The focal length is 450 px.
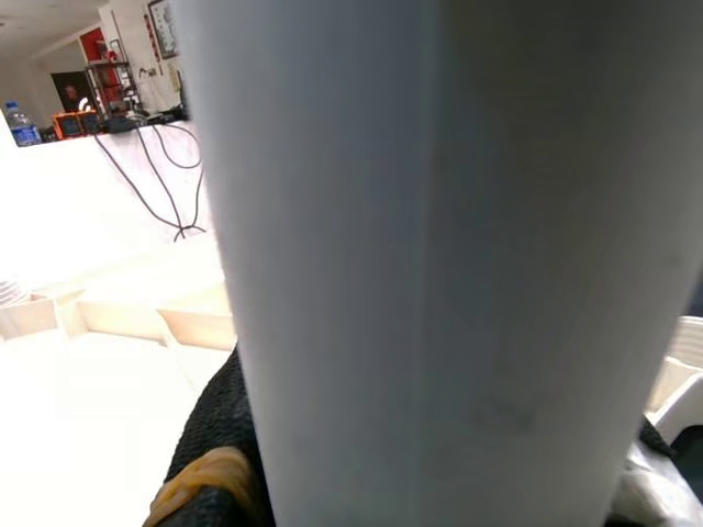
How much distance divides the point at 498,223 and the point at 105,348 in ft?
1.326

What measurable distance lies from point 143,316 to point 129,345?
0.026 meters

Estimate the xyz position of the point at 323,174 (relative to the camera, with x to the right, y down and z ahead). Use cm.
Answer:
(-0.3, -0.9, 4.6)

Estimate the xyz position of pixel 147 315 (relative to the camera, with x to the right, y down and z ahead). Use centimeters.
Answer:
(-17.7, 4.8, 38.4)

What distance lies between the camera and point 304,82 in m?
0.043

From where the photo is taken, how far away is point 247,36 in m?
0.043

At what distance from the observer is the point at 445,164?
0.043 metres

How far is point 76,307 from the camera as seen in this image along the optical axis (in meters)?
0.397

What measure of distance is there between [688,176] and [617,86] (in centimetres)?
1.3

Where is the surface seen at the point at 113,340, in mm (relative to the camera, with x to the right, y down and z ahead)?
(-207, 70, 385)

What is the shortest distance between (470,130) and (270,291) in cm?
2.9

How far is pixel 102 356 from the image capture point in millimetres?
362

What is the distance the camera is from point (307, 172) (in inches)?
1.81

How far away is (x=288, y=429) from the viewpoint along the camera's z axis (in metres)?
0.060

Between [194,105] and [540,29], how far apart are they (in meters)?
0.037

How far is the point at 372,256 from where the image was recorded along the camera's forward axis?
47mm

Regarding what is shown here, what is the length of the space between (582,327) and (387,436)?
2.6 cm

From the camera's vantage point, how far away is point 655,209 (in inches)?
1.80
